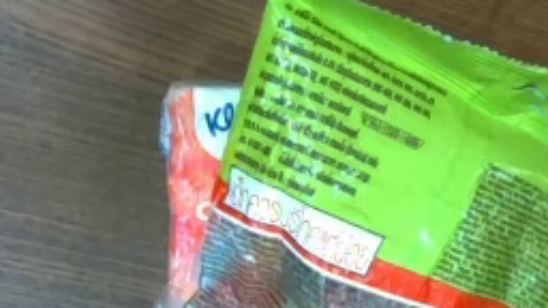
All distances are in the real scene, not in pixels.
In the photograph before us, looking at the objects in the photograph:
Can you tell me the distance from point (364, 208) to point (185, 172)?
0.060m

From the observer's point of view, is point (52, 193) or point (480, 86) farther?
point (52, 193)

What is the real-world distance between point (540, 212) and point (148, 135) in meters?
0.138

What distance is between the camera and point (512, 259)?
21.4 cm

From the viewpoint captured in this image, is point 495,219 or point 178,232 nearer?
point 495,219

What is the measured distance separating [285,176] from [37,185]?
0.321 ft

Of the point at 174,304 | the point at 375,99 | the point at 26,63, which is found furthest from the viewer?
the point at 26,63

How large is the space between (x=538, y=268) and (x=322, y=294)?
7.2cm

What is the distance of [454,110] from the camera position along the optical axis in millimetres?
205

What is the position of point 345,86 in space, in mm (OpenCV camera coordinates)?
(21, -19, 202)

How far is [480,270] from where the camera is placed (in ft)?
0.699

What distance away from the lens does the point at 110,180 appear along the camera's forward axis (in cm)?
26.0

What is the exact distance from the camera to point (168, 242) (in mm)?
260

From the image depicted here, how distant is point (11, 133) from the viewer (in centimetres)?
26.0

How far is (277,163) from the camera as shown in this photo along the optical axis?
8.14 inches

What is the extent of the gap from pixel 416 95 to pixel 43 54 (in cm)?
13.1

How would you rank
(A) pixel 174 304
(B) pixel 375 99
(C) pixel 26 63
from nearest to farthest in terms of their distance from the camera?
(B) pixel 375 99
(A) pixel 174 304
(C) pixel 26 63

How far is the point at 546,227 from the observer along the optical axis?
0.706 ft

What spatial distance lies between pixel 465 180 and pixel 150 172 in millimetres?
112

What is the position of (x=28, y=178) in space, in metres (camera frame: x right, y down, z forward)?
(-0.080, 0.008, 0.260)

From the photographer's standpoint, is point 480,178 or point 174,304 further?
point 174,304

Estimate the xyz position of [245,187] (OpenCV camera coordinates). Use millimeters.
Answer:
(-7, 10, 211)

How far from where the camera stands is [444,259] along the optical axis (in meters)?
0.210
